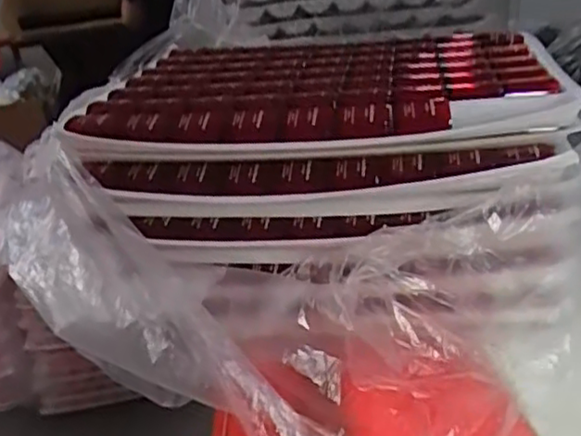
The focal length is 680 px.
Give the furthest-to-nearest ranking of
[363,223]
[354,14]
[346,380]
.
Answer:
[354,14] → [363,223] → [346,380]

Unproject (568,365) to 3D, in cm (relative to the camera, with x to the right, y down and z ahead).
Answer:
(20.5, 10.9, 49.7)

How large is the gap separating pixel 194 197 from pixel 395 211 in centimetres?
15.3

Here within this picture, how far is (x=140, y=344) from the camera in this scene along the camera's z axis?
0.475 metres

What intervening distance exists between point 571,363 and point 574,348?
0.012 metres

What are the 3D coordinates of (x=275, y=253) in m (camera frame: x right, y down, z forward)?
(-0.011, 0.028, 0.530)

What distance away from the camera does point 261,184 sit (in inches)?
20.26

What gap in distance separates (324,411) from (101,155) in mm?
257

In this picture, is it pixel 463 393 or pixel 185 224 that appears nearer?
pixel 463 393

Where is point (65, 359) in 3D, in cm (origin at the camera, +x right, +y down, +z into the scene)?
(-52.2, 32.8, 160.6)

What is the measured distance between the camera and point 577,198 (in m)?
0.463

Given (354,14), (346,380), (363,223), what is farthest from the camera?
(354,14)

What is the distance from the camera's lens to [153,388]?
2.016ft

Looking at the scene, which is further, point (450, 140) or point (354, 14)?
point (354, 14)

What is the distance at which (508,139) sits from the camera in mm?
470

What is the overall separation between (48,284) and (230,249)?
0.484 feet

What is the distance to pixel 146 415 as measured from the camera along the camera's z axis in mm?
1597

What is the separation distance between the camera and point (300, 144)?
0.481 meters

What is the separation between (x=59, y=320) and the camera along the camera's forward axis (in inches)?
20.57

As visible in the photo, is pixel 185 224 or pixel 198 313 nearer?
pixel 198 313

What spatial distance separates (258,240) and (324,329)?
4.25 inches

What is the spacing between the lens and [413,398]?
0.429 meters

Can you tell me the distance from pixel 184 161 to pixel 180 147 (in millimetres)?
23
